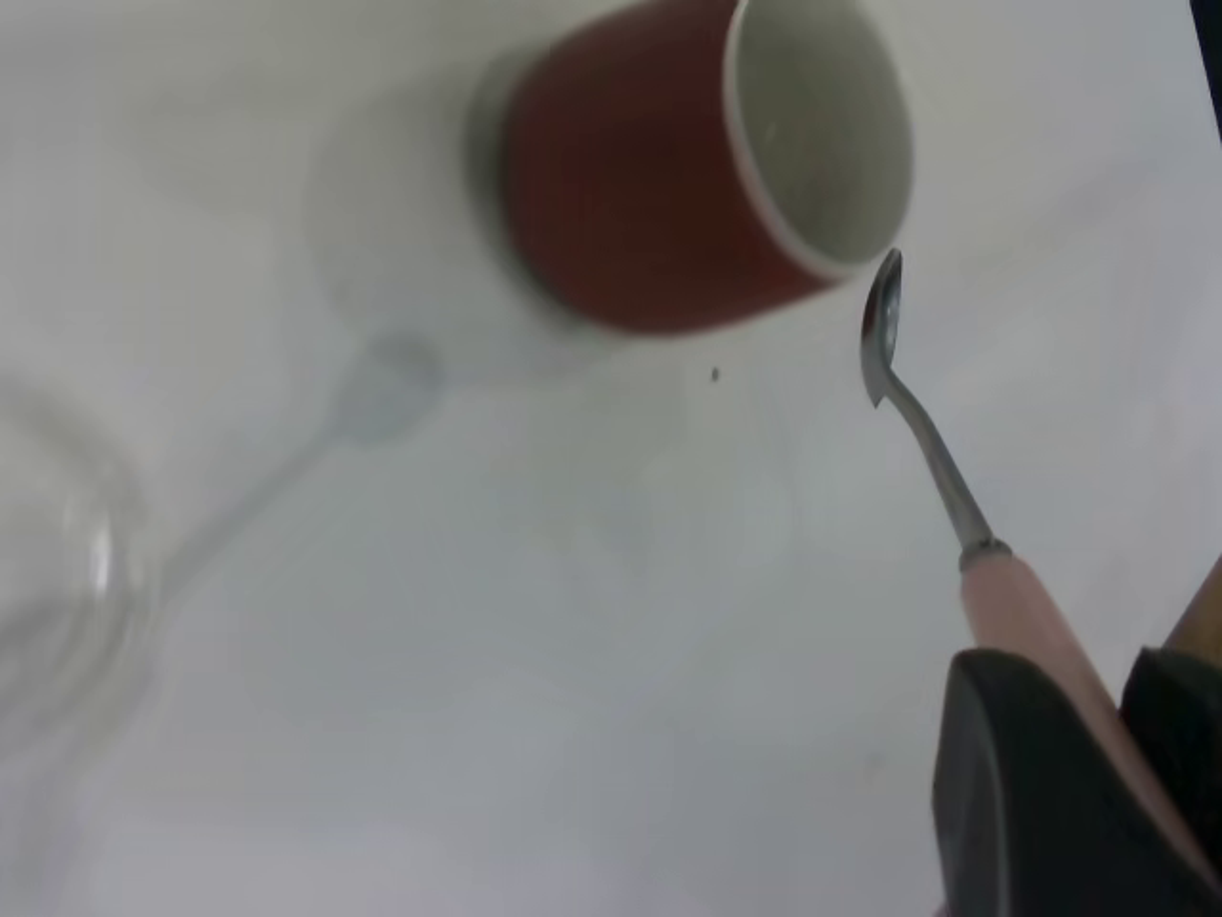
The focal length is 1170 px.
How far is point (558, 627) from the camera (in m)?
0.348
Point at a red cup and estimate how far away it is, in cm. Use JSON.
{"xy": [707, 167], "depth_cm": 27.8}
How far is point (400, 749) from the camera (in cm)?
30.9
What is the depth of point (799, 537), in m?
0.429
